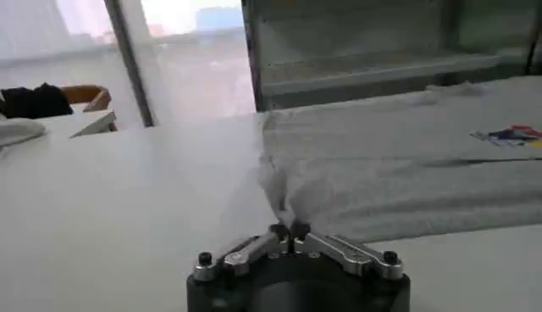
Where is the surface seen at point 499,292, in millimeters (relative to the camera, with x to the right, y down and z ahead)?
(132, 77, 161)

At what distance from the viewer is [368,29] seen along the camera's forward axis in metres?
1.310

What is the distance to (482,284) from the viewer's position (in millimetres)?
166

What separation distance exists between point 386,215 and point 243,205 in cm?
12.8

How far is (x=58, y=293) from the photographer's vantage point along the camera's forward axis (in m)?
0.197

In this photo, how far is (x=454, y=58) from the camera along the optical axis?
3.628 ft

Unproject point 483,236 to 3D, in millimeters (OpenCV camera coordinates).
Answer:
(153, 55, 200)

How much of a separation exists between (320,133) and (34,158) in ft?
1.510

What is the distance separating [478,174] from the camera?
0.269 m

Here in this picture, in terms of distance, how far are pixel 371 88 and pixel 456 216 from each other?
1.286 m

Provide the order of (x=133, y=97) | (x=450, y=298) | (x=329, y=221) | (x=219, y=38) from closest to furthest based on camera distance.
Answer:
(x=450, y=298) < (x=329, y=221) < (x=219, y=38) < (x=133, y=97)

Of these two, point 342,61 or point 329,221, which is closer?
point 329,221

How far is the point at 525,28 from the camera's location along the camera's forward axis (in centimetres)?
94.2

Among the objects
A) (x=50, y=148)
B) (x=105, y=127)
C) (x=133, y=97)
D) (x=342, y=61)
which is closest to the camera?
(x=50, y=148)

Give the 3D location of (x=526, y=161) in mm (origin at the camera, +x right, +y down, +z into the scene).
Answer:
(256, 2, 279)

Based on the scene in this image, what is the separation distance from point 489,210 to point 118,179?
390mm

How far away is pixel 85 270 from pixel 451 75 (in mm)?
1561

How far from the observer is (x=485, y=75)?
1.130m

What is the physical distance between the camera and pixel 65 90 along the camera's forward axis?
57.95 inches

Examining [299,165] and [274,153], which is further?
[274,153]

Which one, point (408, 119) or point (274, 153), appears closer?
point (274, 153)

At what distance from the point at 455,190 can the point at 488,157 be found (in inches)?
3.31

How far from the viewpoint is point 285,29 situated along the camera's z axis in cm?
129.7
